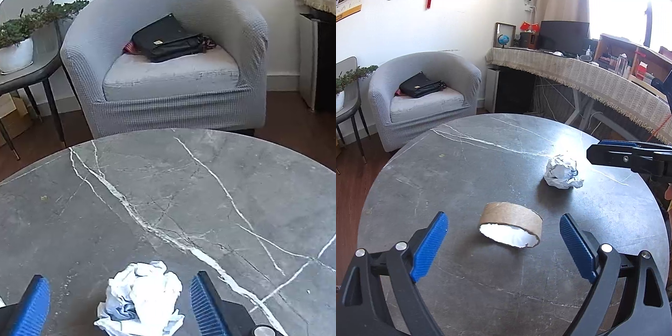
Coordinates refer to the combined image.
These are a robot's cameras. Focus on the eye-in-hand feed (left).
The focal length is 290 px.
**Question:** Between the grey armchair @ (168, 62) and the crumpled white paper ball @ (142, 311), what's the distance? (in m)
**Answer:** 1.021 m

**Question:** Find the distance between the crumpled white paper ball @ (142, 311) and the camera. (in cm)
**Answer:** 14.5 cm

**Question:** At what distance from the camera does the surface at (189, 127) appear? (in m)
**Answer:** 1.070 m

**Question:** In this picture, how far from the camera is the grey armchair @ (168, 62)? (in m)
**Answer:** 1.049 m

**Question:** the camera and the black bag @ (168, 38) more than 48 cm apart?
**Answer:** Yes

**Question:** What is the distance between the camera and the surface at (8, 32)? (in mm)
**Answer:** 1025 mm

